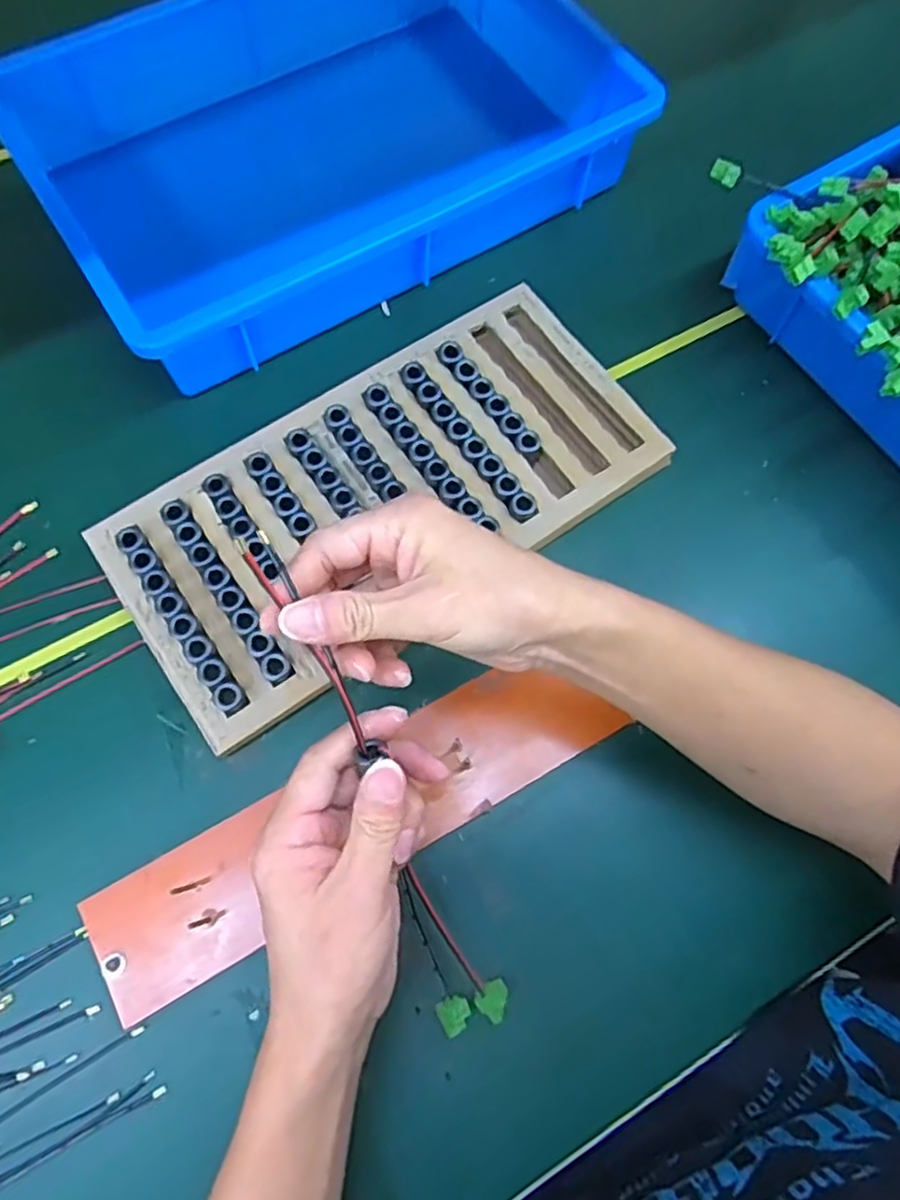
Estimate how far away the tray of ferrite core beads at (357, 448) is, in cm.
47.2
